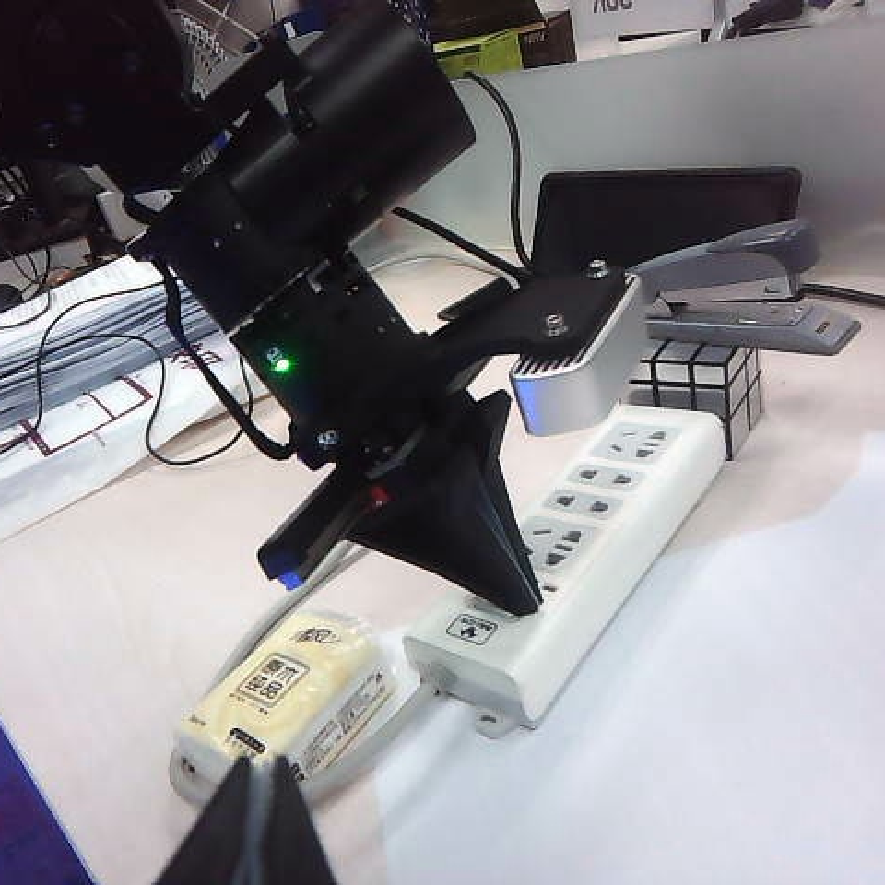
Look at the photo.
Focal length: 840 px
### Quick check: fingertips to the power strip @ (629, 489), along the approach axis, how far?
25.8 centimeters forward.

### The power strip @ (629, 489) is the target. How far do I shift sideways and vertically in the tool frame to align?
It's 13.7 centimeters right and 14.0 centimeters down.

